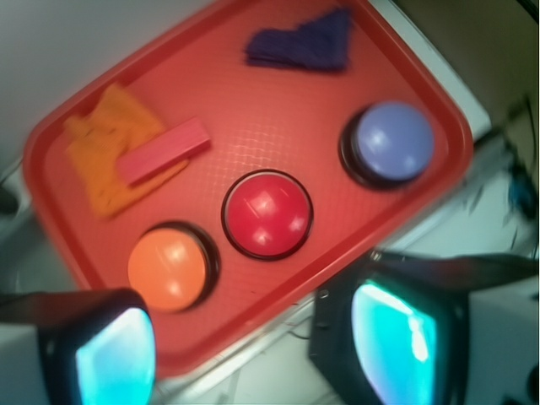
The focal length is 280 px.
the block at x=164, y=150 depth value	0.27 m
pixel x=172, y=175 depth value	0.29 m
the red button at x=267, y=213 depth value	0.24 m
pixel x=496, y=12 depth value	0.22 m
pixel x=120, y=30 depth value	0.28 m
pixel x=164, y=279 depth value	0.24 m
